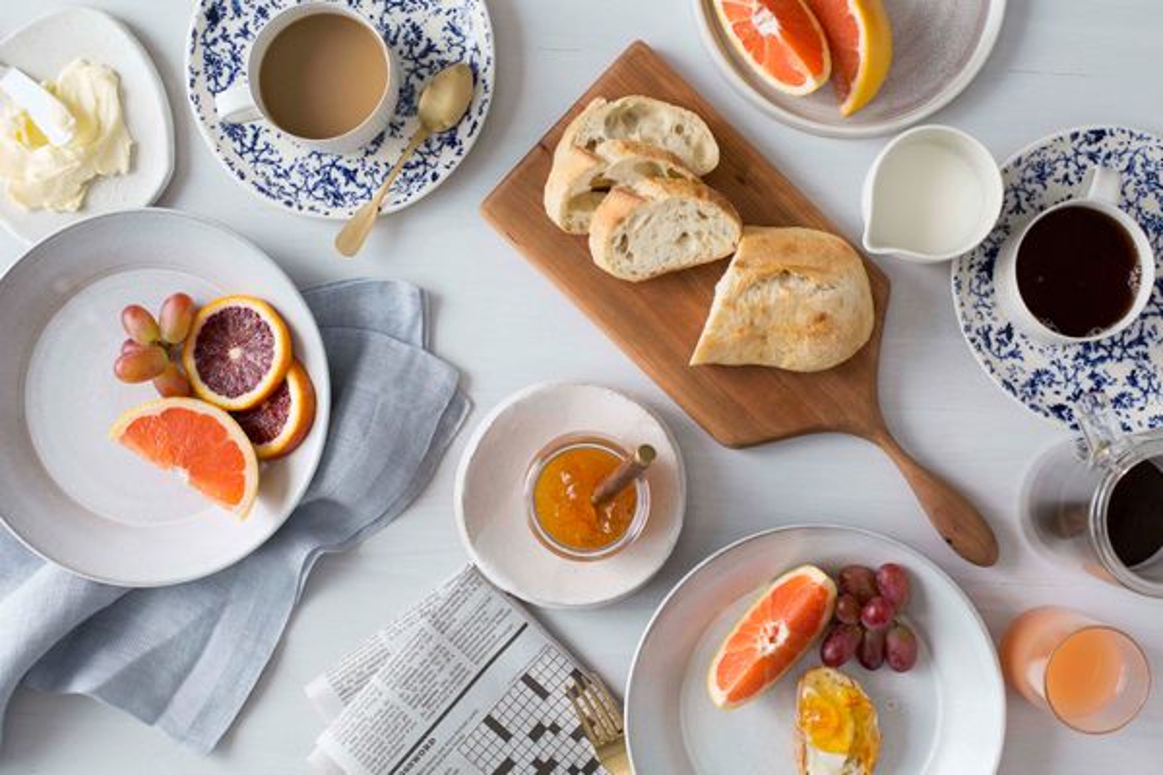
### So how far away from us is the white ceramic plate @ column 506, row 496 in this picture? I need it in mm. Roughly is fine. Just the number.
919

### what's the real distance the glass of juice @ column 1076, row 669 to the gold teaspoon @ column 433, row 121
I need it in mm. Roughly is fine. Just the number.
460

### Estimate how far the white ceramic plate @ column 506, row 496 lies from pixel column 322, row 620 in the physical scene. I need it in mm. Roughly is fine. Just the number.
128

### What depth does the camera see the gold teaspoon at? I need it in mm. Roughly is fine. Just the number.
905

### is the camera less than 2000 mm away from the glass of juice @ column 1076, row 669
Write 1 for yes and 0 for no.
1

